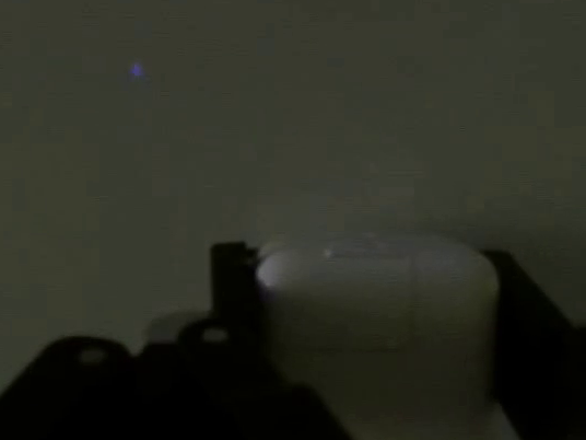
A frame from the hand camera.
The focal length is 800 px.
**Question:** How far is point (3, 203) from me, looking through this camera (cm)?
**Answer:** 17.5 cm

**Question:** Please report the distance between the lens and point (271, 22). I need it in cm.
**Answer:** 17.2 cm

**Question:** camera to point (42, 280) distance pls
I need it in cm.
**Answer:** 17.8 cm

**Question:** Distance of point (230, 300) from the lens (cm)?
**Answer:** 14.0 cm

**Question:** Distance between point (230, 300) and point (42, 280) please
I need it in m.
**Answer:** 0.060 m

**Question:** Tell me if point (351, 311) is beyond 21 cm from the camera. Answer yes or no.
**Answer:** No

